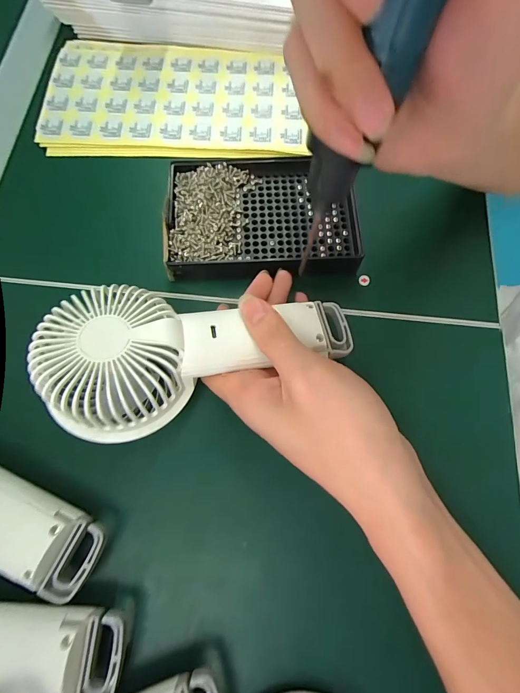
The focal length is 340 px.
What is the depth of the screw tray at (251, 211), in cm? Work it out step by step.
Edge pixels: (163, 220), (357, 214)
Physical size ≈ 14.7 cm
Size in pixels = √((357 − 163)² + (220 − 214)²) = 194 px
Distance = focal length × physical size / size in pixels = 340 × 14.7 / 194 = 25.8 cm
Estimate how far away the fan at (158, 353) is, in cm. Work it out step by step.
Edge pixels: (52, 418), (336, 305)
Physical size ≈ 18.5 cm
Size in pixels = √((336 − 52)² + (418 − 305)²) = 306 px
Distance = focal length × physical size / size in pixels = 340 × 18.5 / 306 = 20.6 cm
